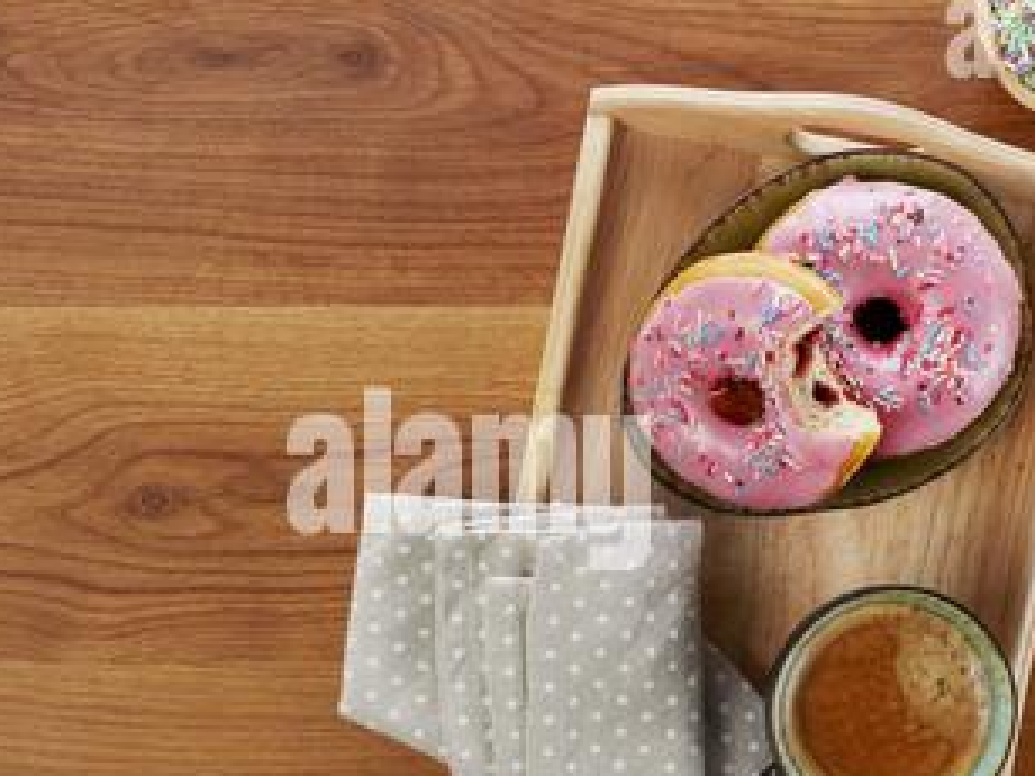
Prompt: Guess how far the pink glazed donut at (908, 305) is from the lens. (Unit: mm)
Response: 830

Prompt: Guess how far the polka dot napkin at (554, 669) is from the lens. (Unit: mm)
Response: 840

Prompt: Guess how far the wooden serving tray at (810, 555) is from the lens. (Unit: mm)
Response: 877

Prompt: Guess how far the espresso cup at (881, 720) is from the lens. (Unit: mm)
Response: 849

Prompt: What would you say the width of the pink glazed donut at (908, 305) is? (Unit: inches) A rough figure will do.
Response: 3

